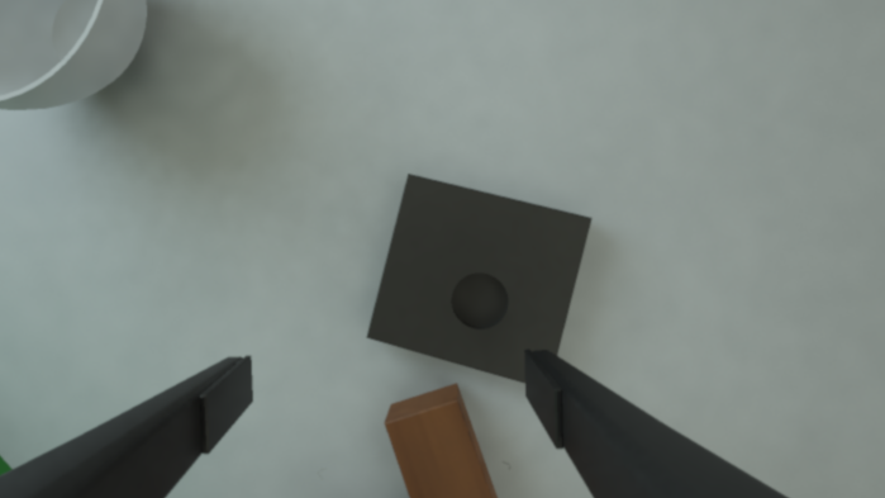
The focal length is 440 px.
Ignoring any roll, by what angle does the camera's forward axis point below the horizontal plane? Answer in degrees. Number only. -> 88
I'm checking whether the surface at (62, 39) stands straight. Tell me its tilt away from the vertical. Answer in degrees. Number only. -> 90
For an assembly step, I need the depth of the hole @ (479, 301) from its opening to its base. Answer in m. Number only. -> 0.006
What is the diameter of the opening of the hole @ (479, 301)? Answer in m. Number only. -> 0.019
